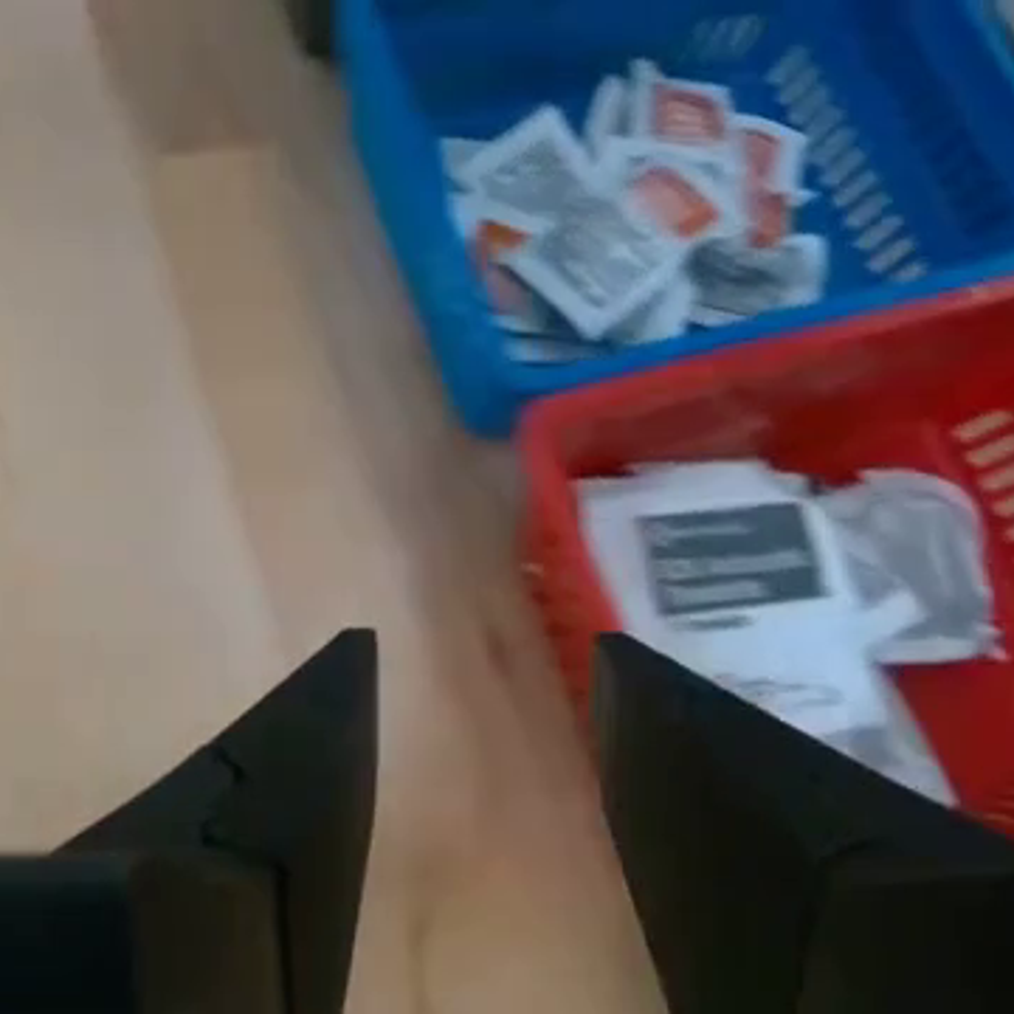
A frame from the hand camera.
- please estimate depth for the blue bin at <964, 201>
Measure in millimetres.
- 222 mm
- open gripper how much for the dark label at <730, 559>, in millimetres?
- 19 mm
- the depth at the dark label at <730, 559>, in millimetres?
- 176 mm
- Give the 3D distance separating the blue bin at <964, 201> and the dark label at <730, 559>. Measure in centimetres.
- 12.2 cm
